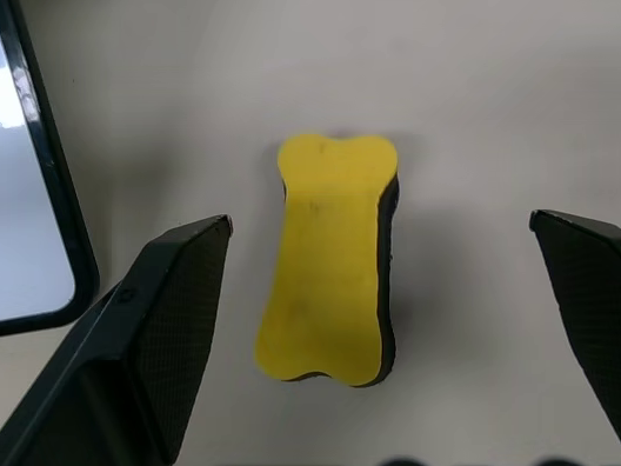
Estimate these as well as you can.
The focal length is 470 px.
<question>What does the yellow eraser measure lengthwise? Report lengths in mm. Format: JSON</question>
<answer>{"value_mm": 66}</answer>
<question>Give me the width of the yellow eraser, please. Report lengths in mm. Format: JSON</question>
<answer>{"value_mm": 31}</answer>
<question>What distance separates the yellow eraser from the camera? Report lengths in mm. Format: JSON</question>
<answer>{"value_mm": 125}</answer>
